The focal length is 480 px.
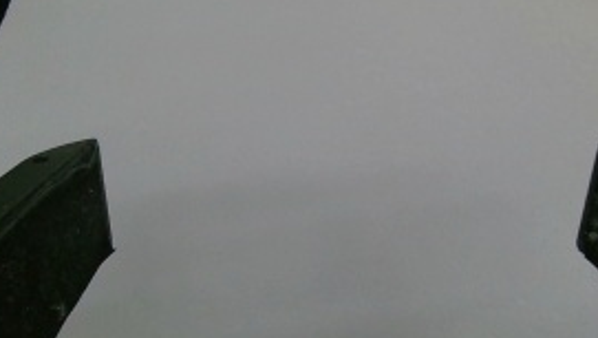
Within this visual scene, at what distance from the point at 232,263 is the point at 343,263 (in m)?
0.035

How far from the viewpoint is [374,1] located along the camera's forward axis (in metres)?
0.251

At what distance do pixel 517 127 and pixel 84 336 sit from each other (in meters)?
0.170

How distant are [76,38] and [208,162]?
0.356ft

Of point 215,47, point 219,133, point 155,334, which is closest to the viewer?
point 155,334

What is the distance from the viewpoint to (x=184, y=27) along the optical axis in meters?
0.235

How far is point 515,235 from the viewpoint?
6.27 inches

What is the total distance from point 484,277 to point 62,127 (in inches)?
6.51

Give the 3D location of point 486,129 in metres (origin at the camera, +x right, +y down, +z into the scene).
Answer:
(0.075, -0.016, 0.190)

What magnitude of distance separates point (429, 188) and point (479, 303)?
4.3 centimetres

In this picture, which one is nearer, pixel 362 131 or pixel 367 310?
pixel 367 310

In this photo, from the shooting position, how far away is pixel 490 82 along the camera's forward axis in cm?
20.9

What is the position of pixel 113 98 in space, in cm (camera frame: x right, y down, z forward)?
(-7.9, -3.0, 20.2)

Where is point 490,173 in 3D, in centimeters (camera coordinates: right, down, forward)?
(7.0, 0.2, 17.6)

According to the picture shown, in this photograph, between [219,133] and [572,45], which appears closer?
[219,133]

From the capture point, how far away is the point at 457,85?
8.17 inches

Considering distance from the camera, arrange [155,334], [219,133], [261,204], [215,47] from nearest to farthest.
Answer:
[155,334], [261,204], [219,133], [215,47]

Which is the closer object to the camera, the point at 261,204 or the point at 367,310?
the point at 367,310

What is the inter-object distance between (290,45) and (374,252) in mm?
115

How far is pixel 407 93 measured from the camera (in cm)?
20.4

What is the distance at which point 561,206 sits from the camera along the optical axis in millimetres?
166

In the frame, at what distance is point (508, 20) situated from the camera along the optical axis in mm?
240

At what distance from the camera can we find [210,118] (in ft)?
0.637
